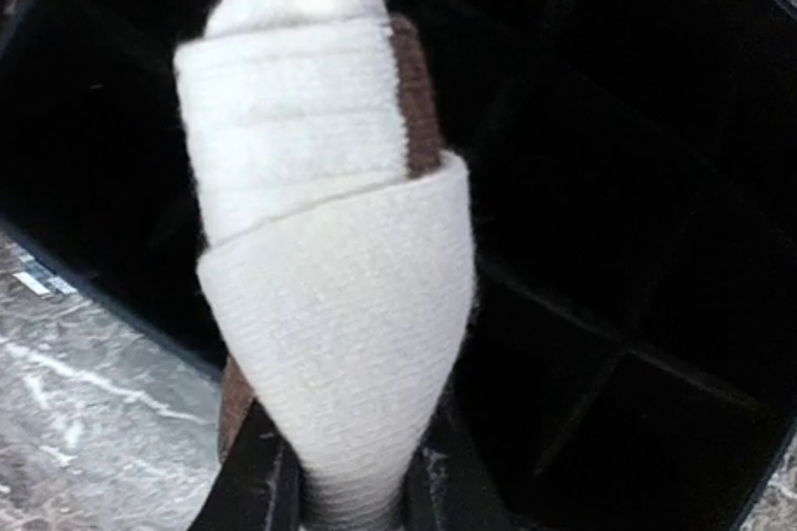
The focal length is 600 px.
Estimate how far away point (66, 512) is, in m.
0.25
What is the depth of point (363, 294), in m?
0.06
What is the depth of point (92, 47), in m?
0.22
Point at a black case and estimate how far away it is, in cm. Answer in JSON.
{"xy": [671, 139], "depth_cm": 21.2}
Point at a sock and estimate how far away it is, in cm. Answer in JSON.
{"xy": [335, 266], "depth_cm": 6.2}
